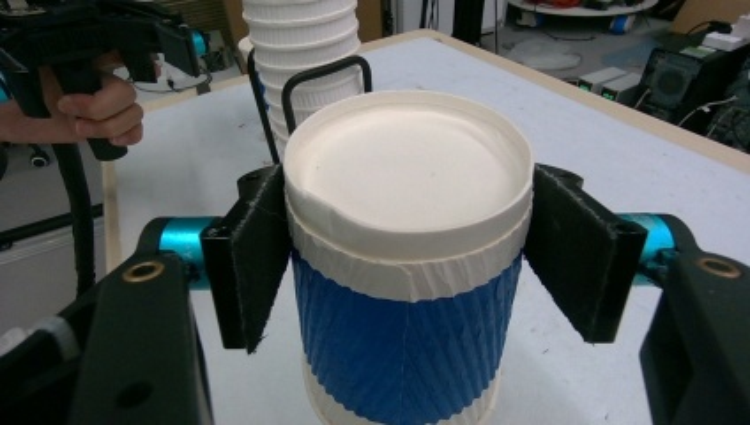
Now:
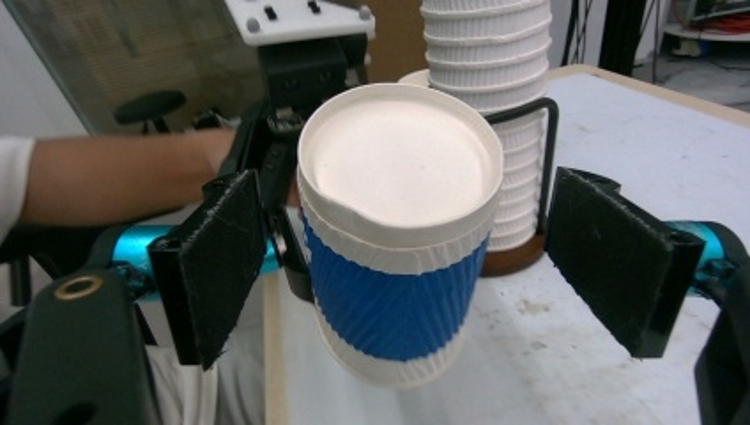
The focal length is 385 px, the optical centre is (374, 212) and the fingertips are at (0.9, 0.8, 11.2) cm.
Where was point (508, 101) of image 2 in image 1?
[321, 59]
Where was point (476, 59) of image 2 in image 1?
[284, 17]
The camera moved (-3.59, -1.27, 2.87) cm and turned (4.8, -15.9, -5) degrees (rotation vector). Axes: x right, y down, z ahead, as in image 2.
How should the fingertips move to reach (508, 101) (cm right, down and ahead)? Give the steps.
In image 1: (321, 59)
Lens distortion: small
Without the rotation = (321, 59) rotated by (-4.8, 15.9, 5) degrees = (440, 95)
Parallax in x = 440 − 508 = -68 px
Pixels from centre = 440 − 374 = 66 px
Depth = (focal length × move right − pixels from centre × move ahead) ÷ parallax = (385 × (-3.59) − 66 × 2.87) ÷ (-68) = (-1382.15 − 189.42) ÷ (-68) = -1571.57 ÷ (-68) = 23.1 cm
Right of the camera = (x − centre x) × depth ÷ focal length = (508 − 374) × 23.1 ÷ 385 = 8.0 cm
Down from the camera = (y − centre y) × depth ÷ focal length = (101 − 212) × 23.1 ÷ 385 = -6.7 cm
Offset = (right, down, depth) − fingertips = (8.0, -6.7, 23.1) − (0.9, 0.8, 11.2) = (7.1, -7.5, 11.9) cm
Would the fingertips close on that exact spot? no
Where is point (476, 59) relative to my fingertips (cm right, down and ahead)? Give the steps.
In image 1: (284, 17)
Lens distortion: small
Without the rotation = (284, 17) rotated by (-4.8, 15.9, 5) degrees = (409, 57)
Parallax in x = 409 − 476 = -67 px
Pixels from centre = 409 − 374 = 35 px
Depth = (focal length × move right − pixels from centre × move ahead) ÷ parallax = (385 × (-3.59) − 35 × 2.87) ÷ (-67) = (-1382.15 − 100.45) ÷ (-67) = -1482.6 ÷ (-67) = 22.1 cm
Right of the camera = (x − centre x) × depth ÷ focal length = (476 − 374) × 22.1 ÷ 385 = 5.9 cm
Down from the camera = (y − centre y) × depth ÷ focal length = (59 − 212) × 22.1 ÷ 385 = -8.8 cm
Offset = (right, down, depth) − fingertips = (5.9, -8.8, 22.1) − (0.9, 0.8, 11.2) = (5.0, -9.6, 10.9) cm
Would the fingertips close on that exact spot? no
